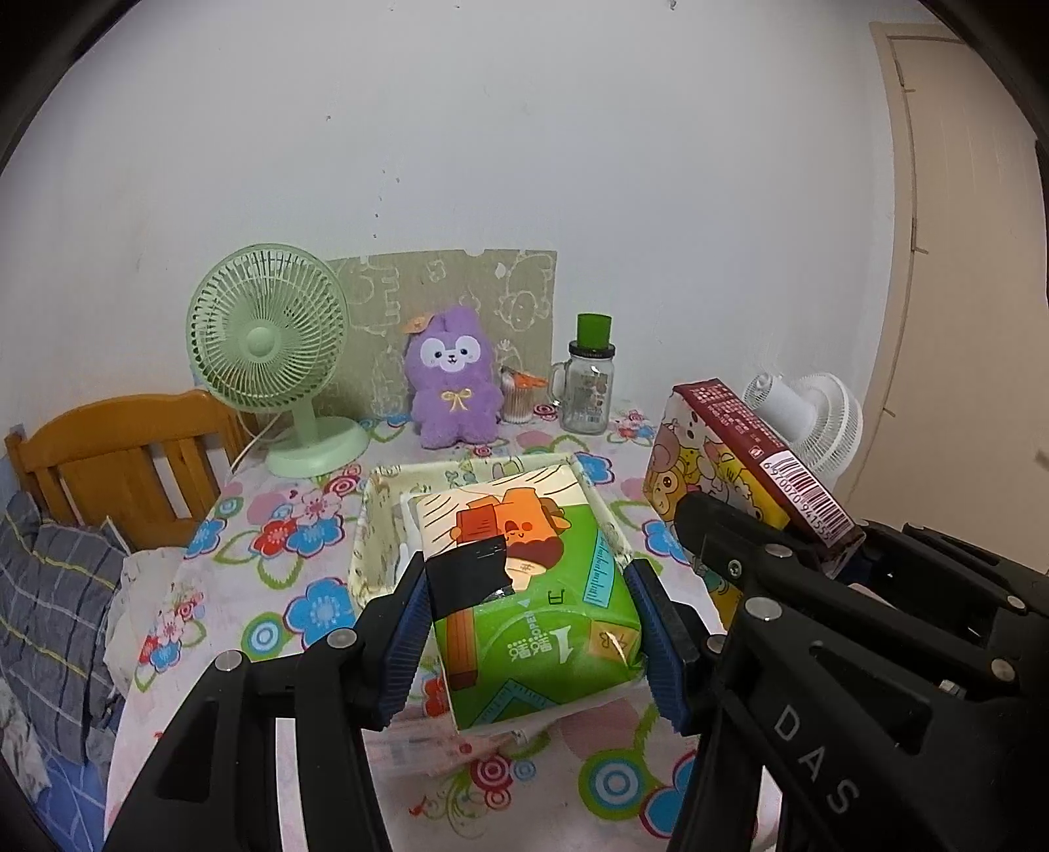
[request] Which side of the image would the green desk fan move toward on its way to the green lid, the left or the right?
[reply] Right
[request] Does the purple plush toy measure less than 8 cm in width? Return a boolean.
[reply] False
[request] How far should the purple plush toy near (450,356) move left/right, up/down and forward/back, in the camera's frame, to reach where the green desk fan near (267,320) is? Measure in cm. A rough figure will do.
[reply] Left: 18 cm, up: 0 cm, back: 22 cm
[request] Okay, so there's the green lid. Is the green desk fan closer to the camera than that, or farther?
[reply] Closer
